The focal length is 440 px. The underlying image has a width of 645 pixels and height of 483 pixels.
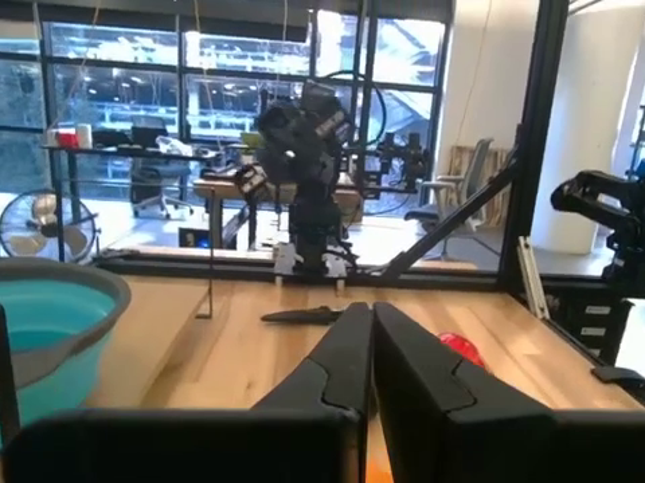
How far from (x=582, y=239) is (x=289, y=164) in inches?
161.62

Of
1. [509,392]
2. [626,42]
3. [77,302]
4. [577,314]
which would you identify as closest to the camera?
[509,392]

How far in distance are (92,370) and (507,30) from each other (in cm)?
428.3

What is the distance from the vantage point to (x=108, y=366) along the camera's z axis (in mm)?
394

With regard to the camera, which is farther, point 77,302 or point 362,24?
point 362,24

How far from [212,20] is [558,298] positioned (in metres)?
3.757

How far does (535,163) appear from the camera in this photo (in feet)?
2.385

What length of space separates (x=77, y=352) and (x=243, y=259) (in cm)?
55.3

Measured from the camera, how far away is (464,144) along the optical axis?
3.908 m

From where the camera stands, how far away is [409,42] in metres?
3.785

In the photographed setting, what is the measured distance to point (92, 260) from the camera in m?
0.768

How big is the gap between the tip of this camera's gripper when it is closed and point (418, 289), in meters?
0.688

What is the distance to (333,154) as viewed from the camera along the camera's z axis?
2.006 ft

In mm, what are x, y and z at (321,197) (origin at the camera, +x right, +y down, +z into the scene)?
(-1, -72, 720)

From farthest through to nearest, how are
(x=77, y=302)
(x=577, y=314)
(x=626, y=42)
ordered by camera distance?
1. (x=626, y=42)
2. (x=577, y=314)
3. (x=77, y=302)

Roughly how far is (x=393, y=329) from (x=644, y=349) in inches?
120.91

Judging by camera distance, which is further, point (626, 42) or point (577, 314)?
point (626, 42)

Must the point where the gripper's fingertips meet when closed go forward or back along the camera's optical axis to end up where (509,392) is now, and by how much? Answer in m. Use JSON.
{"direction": "back", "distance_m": 0.048}

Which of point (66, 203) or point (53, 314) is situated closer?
point (53, 314)

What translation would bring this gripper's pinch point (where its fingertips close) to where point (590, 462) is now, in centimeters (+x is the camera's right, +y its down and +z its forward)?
(0.8, -0.2, -7.4)

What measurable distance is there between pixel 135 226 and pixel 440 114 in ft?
9.181

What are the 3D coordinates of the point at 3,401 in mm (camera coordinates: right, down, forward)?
(-141, 71, 194)

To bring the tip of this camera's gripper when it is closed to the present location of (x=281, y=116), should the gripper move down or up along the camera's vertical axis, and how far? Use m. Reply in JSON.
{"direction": "up", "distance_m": 0.193}

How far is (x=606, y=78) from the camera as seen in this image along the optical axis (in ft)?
11.620

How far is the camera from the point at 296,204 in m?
0.726

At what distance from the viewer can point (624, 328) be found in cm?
78.5

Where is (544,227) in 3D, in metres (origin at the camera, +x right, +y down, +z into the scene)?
(2.009, -0.128, 3.858)
